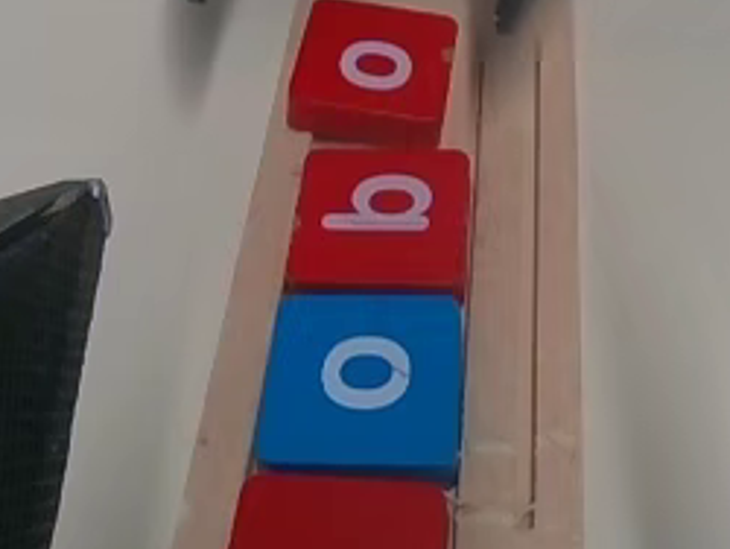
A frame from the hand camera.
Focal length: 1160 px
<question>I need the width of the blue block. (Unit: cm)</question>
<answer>roughly 3.1 cm</answer>
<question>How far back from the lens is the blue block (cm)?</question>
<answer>roughly 18.0 cm</answer>
